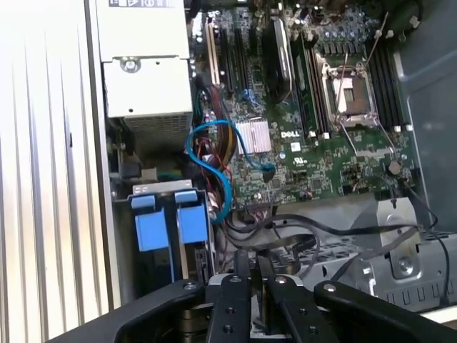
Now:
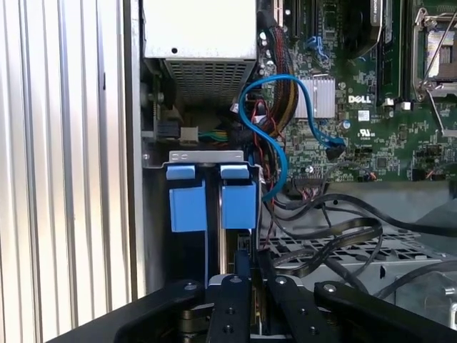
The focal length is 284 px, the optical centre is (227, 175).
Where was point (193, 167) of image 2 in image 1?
[153, 197]
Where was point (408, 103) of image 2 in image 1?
[327, 134]
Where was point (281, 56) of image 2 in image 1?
[218, 107]
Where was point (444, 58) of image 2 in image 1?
[348, 97]
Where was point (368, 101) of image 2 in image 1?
[297, 135]
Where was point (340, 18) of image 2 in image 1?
[264, 74]
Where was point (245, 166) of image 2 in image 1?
[194, 191]
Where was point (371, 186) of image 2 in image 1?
[313, 204]
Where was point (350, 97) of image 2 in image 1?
[283, 133]
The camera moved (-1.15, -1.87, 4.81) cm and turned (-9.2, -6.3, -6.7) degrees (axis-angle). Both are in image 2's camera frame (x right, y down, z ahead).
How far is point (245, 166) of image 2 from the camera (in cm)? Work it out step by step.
Match in image 1: (194, 191)
Lens distortion: small
Without the rotation = (194, 191) rotated by (9.2, 6.3, 6.7) degrees = (226, 143)
Disparity in y = 143 - 166 = -23 px
Pixels from centre = 143 - 175 = -32 px
Depth = (focal length * move down - pixels from centre * move ahead) / disparity = (284 * (-1.87) - (-32) * 4.81) / (-23) = (-531.08 - (-153.92)) / (-23) = -377.16 / (-23) = 16.4 cm
